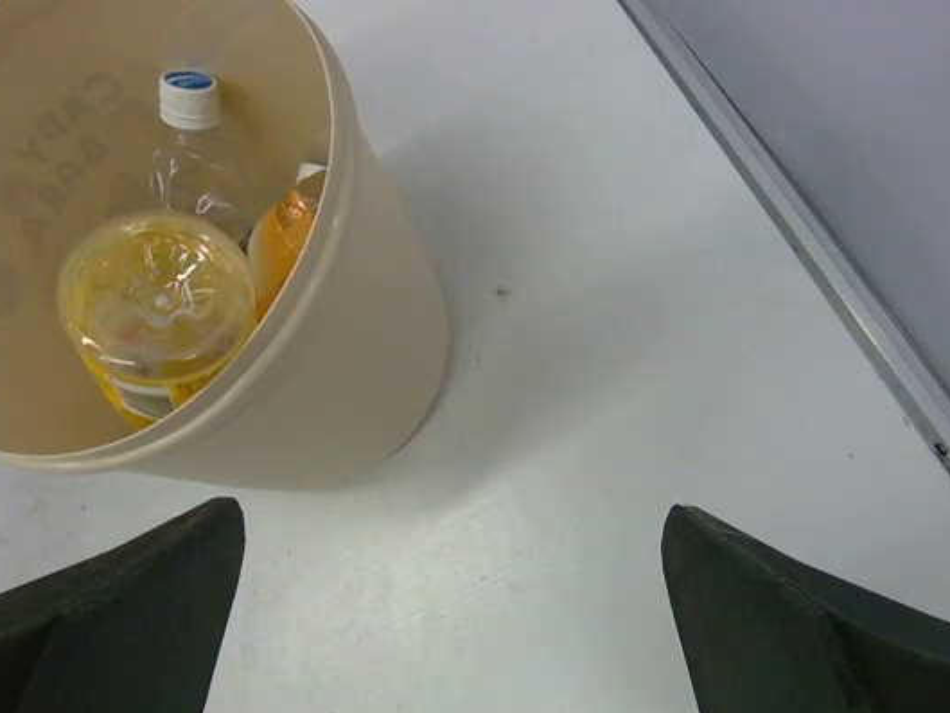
If this photo were printed mirror-reversed across a two-page spread, which page would the beige bin located at column 24, row 130 be on, right or left?
[A] left
[B] right
[B] right
If this photo were flipped left-to-right, on which side would the orange-yellow bottle located at column 279, row 237 appear, left or right?
[A] left
[B] right
[B] right
